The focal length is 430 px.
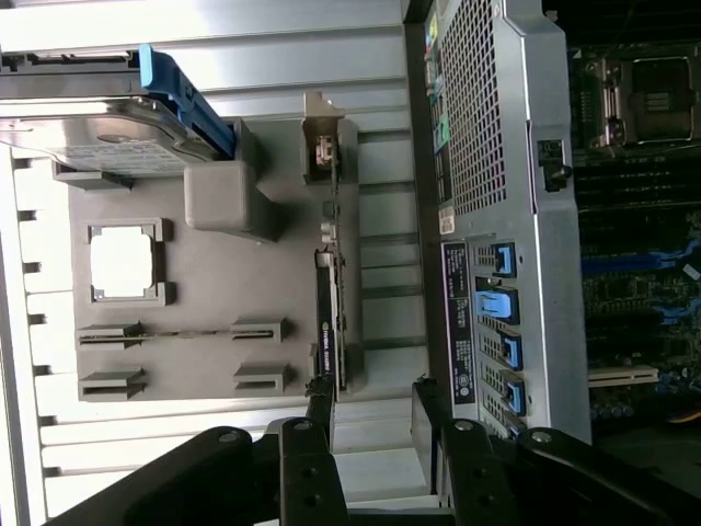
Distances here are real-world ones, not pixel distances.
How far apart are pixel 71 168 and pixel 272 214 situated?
0.435ft

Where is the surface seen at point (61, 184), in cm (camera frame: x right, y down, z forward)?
(-22.1, -6.4, 32.7)

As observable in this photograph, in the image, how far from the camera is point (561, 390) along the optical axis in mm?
165

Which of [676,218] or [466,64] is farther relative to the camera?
[676,218]

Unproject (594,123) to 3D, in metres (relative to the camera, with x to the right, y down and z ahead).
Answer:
(0.178, -0.105, 0.310)

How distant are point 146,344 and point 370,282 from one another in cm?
17.6

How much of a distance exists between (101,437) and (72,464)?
0.102ft

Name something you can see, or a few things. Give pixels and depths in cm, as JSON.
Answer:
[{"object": "card", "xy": [334, 297], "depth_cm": 25.1}, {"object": "case", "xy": [482, 166], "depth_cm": 21.7}]

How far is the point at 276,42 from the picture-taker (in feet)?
1.073

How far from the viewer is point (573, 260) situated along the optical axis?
0.163 m

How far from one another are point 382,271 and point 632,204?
0.188m

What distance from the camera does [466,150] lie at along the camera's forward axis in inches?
9.51

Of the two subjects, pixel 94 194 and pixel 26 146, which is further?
pixel 94 194

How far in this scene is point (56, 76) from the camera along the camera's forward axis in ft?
0.569

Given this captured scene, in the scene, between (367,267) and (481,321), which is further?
(367,267)

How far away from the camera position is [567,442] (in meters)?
0.098

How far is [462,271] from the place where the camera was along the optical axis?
316 mm

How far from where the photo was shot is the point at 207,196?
0.605 ft
